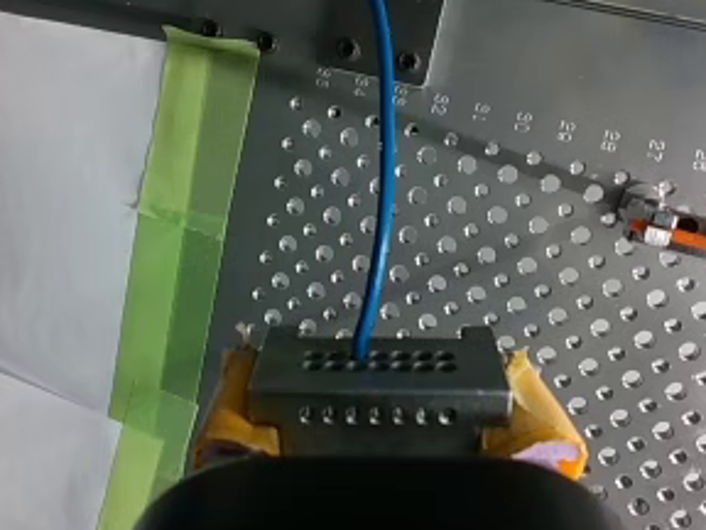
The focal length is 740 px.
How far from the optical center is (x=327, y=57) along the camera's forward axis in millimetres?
360

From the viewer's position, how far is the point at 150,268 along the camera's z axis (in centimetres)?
40.2

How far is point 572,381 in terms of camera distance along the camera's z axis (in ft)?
1.163

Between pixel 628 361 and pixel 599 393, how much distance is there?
0.021m

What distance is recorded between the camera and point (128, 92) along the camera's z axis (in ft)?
1.285

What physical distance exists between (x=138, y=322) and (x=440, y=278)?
0.169m

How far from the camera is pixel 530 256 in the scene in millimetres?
351

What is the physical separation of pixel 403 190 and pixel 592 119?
0.307 ft

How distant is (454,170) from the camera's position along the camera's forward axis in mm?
354

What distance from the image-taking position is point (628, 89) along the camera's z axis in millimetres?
331

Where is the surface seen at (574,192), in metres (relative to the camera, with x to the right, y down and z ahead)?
(0.103, -0.034, 0.343)

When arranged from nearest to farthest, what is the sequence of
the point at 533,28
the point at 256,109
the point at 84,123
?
the point at 533,28
the point at 256,109
the point at 84,123

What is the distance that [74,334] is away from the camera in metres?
0.421

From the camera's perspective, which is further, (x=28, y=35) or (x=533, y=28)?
(x=28, y=35)

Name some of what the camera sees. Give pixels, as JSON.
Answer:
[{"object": "blue cable", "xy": [386, 180]}, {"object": "metal connector", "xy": [373, 366]}]

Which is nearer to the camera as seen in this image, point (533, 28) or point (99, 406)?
point (533, 28)

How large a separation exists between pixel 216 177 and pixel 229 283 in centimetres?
5.6

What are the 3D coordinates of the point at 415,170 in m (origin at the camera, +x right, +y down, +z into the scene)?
(0.031, -0.046, 0.360)
